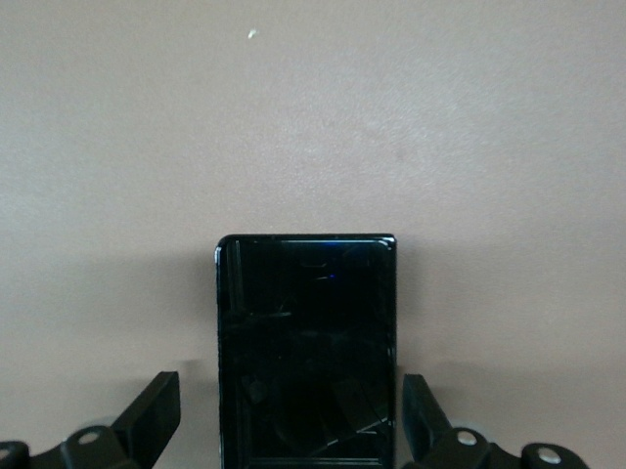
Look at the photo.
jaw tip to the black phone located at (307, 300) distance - 4.3 centimeters.
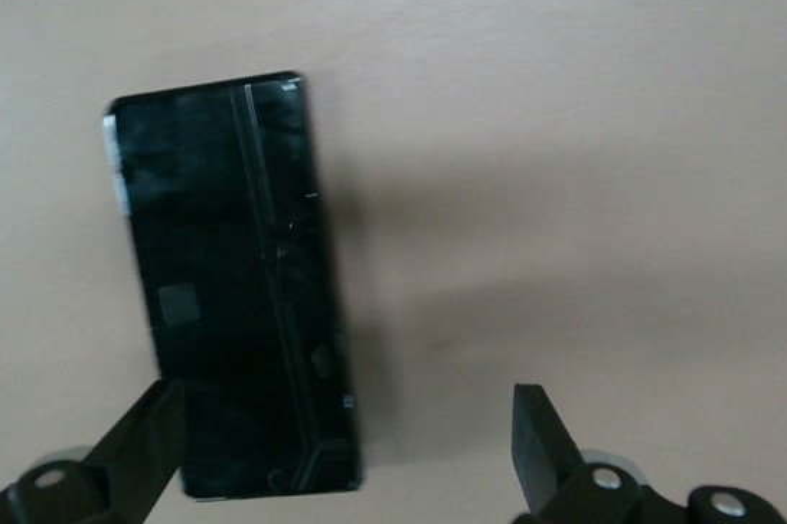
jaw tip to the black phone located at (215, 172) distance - 8.8 centimeters.
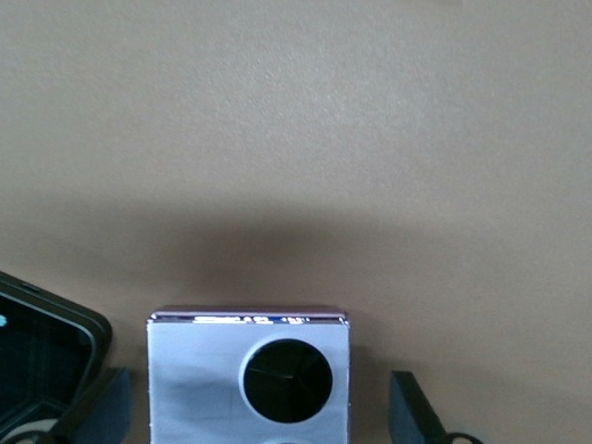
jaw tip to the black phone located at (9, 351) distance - 9.3 centimeters.
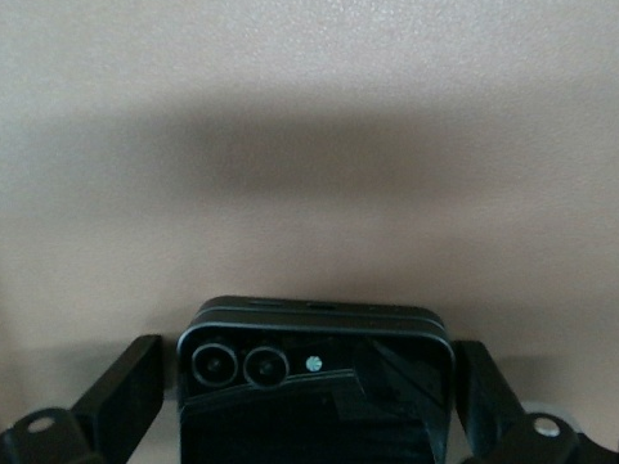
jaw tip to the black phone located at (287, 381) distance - 3.9 centimeters.
